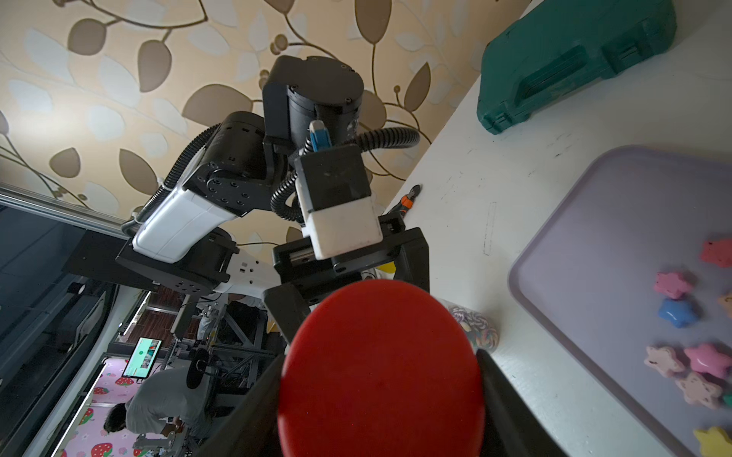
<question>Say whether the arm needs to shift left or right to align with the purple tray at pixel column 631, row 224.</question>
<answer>Right</answer>
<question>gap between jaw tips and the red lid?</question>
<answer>About 1.3 cm</answer>
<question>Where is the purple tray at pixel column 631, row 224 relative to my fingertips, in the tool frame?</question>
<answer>28.1 cm to the right / 3.8 cm down / 18.9 cm forward</answer>
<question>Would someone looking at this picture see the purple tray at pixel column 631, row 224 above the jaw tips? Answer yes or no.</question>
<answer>Yes</answer>
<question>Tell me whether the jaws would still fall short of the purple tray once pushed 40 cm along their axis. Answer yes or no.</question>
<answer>No</answer>
